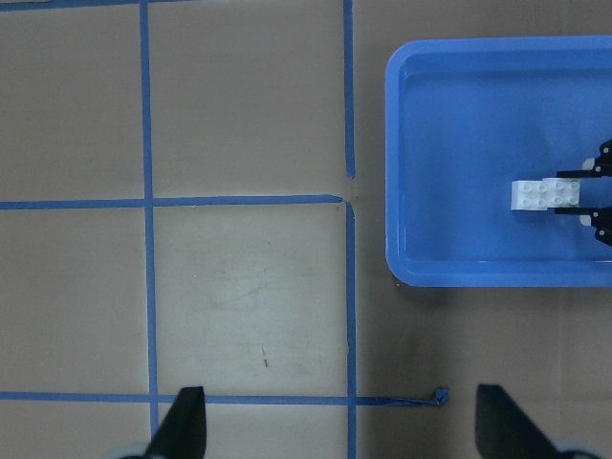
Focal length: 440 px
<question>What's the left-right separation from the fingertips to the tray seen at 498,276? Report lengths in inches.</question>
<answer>right by 7.5</answer>
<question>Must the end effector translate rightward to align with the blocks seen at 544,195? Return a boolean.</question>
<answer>True</answer>
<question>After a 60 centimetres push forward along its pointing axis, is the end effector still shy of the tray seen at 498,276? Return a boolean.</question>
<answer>False</answer>
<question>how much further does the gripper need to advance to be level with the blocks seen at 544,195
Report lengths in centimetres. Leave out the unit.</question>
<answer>33.3</answer>
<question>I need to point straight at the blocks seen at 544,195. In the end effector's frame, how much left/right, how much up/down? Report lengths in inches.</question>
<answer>right by 9.5, then up by 2.3</answer>
